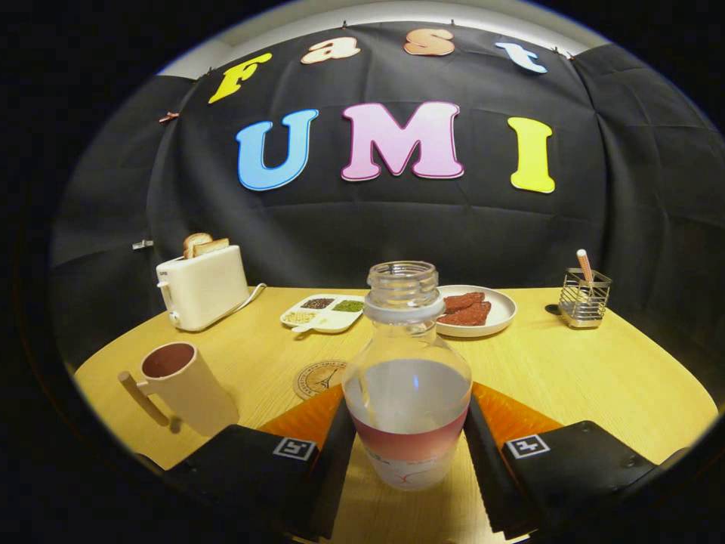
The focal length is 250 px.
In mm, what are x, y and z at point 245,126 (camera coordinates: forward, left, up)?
(664, 458, 591)

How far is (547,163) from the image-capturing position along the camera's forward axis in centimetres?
51.8

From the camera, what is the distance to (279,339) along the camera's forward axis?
38.0cm

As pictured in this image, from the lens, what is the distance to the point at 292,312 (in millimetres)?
467

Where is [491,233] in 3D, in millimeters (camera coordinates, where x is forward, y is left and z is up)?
(608, -349, 128)

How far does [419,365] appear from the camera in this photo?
0.093m

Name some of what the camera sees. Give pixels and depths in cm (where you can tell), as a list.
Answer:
- round coaster (318,377): 25.7 cm
- mug (183,381)
- uncapped juice bottle (406,377): 9.1 cm
- wooden tabletop (587,370): 19.2 cm

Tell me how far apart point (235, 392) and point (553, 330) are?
0.485 meters

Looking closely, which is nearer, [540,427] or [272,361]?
[540,427]

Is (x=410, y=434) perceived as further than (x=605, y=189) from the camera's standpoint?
No

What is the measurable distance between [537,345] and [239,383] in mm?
423

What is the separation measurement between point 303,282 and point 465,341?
21.47 inches

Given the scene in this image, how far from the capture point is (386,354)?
0.098 m

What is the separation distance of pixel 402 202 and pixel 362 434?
627mm

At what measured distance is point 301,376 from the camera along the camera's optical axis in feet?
0.861

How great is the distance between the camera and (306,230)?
70.8cm

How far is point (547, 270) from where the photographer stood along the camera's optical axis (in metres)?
0.599

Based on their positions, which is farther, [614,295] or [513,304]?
[614,295]
